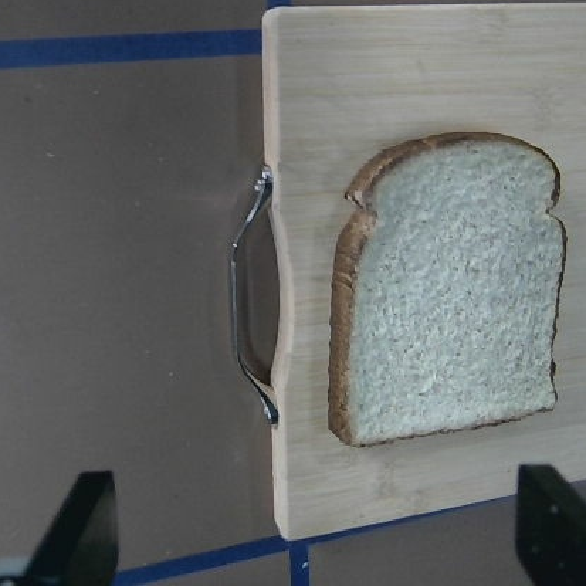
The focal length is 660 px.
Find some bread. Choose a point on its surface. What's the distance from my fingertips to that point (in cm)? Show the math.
Where the fingertips would meet: at (311, 483), depth ~ 16.0 cm
Bread: at (447, 274), depth ~ 28.3 cm
Forward = object depth - fingertip depth = 28.3 - 16.0 = 12.3 cm
Right of the fingertips ~ 6.8 cm
Down from the fingertips ~ -4.5 cm
Straight-line distance = sqrt(forward**2 + right**2 + down**2) = sqrt(12.3**2 + 6.8**2 + (-4.5)**2) = 14.8 cm
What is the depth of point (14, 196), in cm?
25.5
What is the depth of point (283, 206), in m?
0.270
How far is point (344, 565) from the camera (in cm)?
33.6
